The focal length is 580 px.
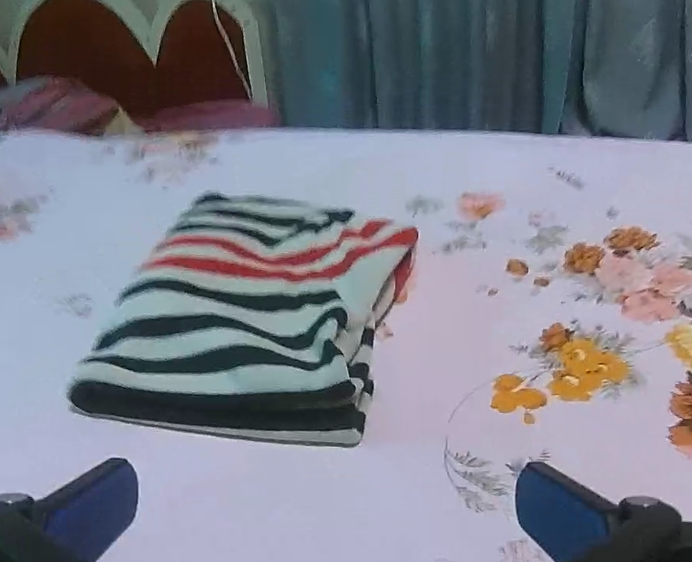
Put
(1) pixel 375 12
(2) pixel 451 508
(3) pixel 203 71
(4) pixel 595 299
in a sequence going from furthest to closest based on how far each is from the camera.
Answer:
(3) pixel 203 71 > (1) pixel 375 12 > (4) pixel 595 299 > (2) pixel 451 508

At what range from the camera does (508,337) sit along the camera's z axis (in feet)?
1.434

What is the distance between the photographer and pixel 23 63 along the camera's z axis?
1.950 meters

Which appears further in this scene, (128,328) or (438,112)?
(438,112)

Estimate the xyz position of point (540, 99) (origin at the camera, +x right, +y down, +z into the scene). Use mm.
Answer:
(608, -575, 1700)

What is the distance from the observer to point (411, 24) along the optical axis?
5.453 ft

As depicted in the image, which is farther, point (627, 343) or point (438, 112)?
point (438, 112)

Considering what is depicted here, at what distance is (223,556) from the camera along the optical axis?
0.976 feet

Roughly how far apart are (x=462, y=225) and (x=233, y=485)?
0.362 m

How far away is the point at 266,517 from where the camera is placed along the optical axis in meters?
0.318

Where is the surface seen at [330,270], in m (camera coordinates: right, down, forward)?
(-0.012, -0.008, 0.461)

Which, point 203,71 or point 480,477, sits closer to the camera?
point 480,477

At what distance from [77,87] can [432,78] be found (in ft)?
3.779

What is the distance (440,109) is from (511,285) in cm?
140.0

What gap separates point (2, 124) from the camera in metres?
1.431

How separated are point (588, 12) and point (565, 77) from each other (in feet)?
0.714

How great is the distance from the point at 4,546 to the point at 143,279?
16.68 inches

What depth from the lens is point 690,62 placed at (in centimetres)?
142.8

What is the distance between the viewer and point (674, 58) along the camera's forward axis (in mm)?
1459

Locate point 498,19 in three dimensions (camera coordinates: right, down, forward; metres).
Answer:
(0.458, -0.795, 1.598)

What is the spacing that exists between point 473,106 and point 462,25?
0.853ft

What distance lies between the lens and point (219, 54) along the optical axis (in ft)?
6.080

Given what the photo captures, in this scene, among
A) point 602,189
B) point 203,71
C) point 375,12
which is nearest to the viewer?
point 602,189
